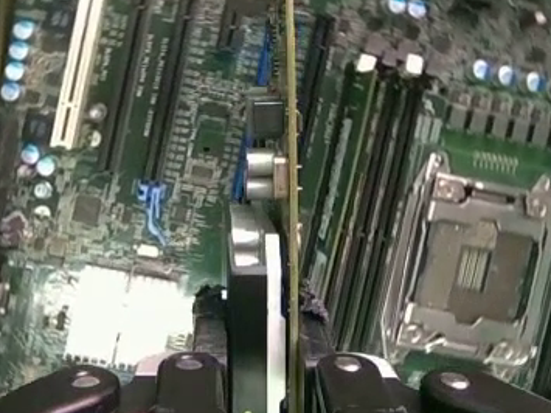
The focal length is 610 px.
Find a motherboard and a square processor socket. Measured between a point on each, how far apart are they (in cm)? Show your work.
Motherboard: at (469, 44), depth ≈ 28.6 cm
Square processor socket: at (475, 250), depth ≈ 28.8 cm
Gap across the image ≈ 9.7 cm
Depth gap = 28.8 - 28.6 = 0.2 cm
Straight-line distance = sqrt(gap across the image^2 + depth gap^2) = sqrt(9.7^2 + 0.2^2) = 9.7 cm
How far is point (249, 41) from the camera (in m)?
0.279
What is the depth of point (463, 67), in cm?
28.6
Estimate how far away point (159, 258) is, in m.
0.279
